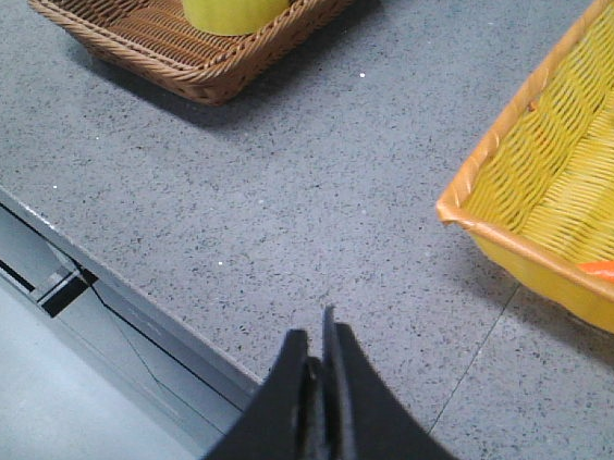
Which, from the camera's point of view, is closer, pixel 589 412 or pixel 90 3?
pixel 589 412

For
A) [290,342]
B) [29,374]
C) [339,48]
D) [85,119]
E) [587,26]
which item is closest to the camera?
[290,342]

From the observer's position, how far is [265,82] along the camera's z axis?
50.4 cm

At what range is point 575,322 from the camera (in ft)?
1.11

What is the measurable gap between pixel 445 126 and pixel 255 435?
16.46 inches

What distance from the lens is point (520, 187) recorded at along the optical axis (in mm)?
361

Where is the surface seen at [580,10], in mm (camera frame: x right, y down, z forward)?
(284, -228, 555)

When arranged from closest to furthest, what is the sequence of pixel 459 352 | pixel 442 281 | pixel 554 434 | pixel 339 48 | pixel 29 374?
pixel 554 434 < pixel 459 352 < pixel 442 281 < pixel 339 48 < pixel 29 374

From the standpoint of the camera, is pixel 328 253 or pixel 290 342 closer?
pixel 290 342

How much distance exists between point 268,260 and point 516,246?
6.74 inches

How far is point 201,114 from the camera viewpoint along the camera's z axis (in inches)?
18.93

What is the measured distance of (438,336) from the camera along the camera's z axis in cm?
33.8

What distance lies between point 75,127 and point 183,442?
0.84 m

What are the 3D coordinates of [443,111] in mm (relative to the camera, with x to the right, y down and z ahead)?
(119, -104, 468)

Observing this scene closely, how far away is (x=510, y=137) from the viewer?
13.84 inches

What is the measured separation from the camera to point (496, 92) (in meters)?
0.48

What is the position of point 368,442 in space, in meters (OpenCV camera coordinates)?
(0.008, 0.028, 0.072)

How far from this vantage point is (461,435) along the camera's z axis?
301mm

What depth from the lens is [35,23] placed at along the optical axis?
588 millimetres

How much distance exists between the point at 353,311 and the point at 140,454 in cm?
94.6

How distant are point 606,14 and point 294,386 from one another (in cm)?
47.4

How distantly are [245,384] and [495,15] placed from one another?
0.45 m

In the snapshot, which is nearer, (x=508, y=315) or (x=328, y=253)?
(x=508, y=315)
